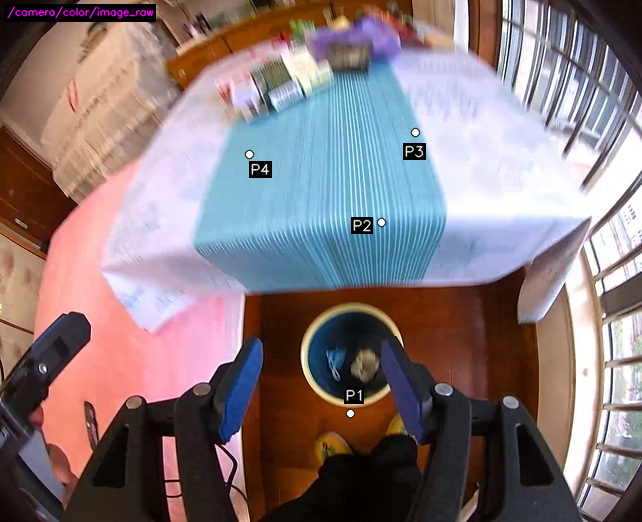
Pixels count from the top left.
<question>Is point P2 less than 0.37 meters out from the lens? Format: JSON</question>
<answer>{"answer": true}</answer>
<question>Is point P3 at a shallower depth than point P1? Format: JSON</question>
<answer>{"answer": true}</answer>
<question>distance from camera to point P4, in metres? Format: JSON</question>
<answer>{"answer_m": 0.242}</answer>
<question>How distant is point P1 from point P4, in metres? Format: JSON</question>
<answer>{"answer_m": 0.771}</answer>
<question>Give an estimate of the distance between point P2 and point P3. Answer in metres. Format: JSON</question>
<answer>{"answer_m": 0.112}</answer>
